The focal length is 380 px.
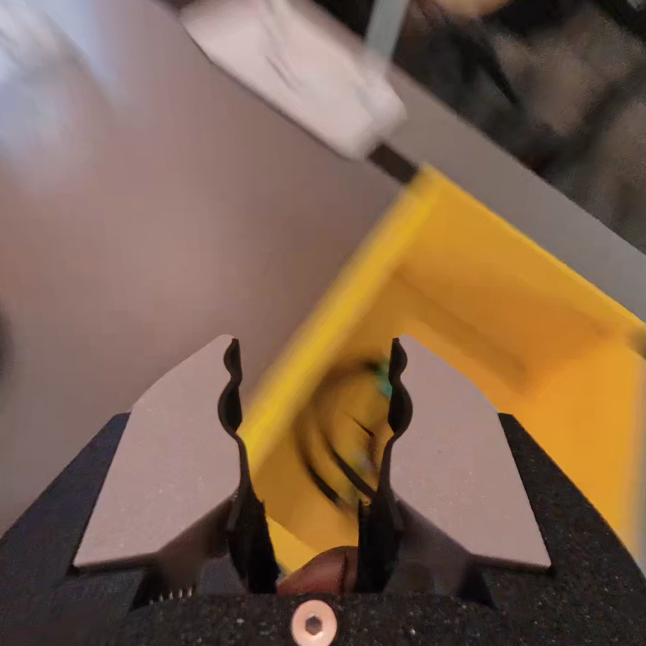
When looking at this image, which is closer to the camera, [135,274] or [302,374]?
[302,374]

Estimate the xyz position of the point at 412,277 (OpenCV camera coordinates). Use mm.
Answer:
(89, -42, 387)

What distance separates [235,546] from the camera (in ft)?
0.232

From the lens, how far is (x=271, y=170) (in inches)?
16.42

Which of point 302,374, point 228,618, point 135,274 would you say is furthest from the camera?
point 135,274

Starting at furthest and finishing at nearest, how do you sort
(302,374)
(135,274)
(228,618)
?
(135,274), (302,374), (228,618)

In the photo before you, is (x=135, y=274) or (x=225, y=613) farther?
(x=135, y=274)

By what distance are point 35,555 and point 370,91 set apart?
0.588 meters

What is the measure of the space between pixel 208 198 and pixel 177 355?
163 millimetres

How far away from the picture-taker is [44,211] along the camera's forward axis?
0.320 m

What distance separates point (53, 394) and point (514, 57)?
3038 mm

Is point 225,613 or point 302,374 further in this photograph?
point 302,374

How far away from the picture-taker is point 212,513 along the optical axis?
65 mm

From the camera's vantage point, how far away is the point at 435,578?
63mm

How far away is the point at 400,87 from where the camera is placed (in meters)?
0.565

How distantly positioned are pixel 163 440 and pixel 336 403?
237 millimetres

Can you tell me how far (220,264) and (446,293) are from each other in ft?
0.707

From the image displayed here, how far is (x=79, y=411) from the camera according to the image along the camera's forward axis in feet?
0.838

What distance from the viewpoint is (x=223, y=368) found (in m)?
0.106

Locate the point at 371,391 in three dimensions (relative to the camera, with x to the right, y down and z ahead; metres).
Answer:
(0.042, 0.061, 0.325)

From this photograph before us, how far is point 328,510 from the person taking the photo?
0.266 m

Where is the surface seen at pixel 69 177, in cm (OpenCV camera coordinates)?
(-21.8, -12.2, 34.2)
